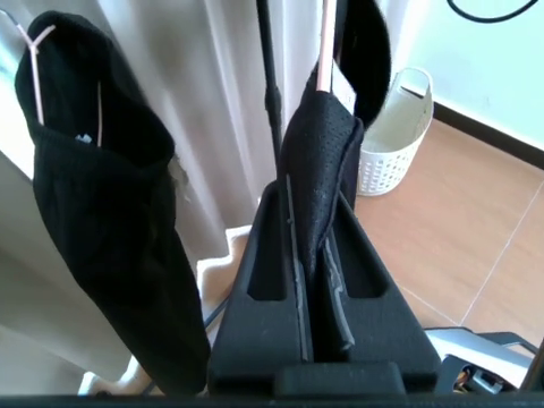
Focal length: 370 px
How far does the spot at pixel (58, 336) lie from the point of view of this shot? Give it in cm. 98.7 centimeters.
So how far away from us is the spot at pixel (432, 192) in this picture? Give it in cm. 149.4 centimeters.
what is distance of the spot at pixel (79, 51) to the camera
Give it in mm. 457 millimeters.
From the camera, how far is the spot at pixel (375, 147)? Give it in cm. 152.4 centimeters.
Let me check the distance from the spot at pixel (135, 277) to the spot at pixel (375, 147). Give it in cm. 128.8 centimeters.
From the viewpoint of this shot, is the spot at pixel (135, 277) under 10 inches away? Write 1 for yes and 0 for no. 0
